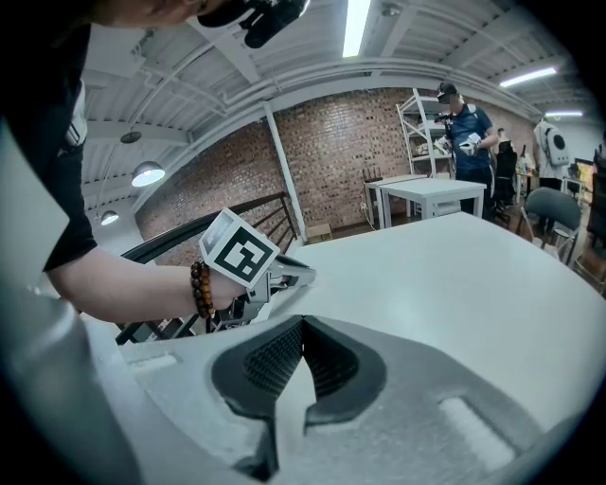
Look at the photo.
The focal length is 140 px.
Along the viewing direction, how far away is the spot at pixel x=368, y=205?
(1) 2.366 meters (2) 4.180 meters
1
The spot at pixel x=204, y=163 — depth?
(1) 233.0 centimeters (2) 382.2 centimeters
1
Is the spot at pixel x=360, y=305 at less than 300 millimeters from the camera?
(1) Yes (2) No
1
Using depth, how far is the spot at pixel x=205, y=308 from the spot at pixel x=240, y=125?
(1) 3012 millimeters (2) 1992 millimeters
1
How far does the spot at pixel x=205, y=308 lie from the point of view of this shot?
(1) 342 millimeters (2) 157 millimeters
2
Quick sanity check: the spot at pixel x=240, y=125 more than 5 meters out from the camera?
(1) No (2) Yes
1
